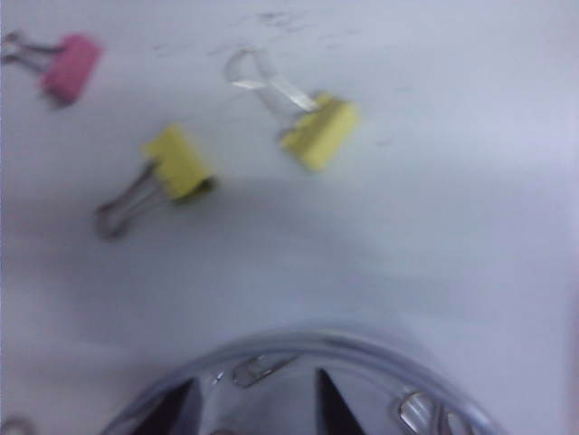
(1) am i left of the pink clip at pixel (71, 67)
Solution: no
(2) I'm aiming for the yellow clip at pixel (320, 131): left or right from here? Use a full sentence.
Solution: To reach the yellow clip at pixel (320, 131), the hand has to go right.
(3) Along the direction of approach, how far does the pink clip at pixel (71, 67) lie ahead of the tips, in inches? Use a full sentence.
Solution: The remaining forward travel before the fingers are even with the pink clip at pixel (71, 67) is 4.3 in.
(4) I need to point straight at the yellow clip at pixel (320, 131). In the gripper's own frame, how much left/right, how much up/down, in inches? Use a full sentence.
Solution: Aligning the claw with the yellow clip at pixel (320, 131) in the tool frame takes 0.7 in right and 1.5 in up.
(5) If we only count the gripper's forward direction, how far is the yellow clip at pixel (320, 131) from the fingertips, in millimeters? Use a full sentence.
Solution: The axial distance from the jaws to the yellow clip at pixel (320, 131) is 72 mm.
